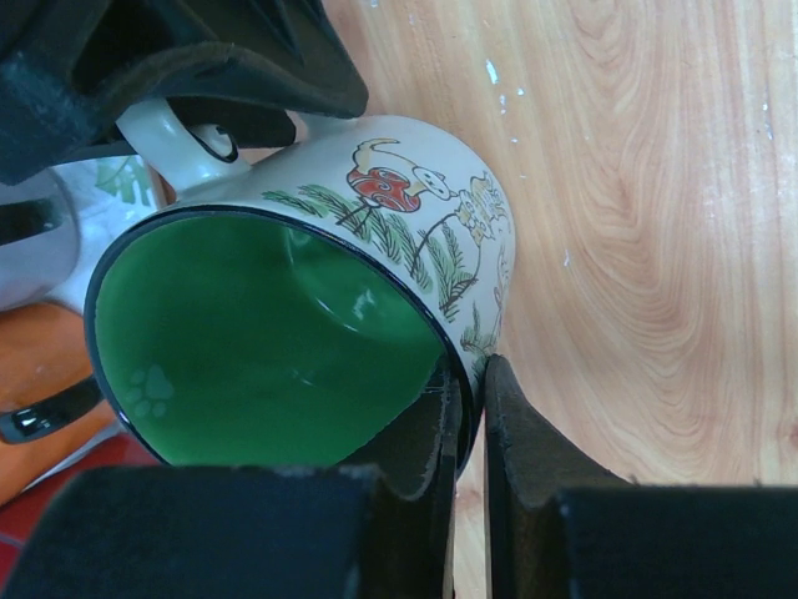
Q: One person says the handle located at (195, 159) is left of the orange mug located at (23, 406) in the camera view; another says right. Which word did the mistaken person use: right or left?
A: left
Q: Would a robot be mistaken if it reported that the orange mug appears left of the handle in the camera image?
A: no
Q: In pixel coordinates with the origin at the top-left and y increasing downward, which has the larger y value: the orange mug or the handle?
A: the orange mug
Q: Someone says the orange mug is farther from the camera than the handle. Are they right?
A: yes
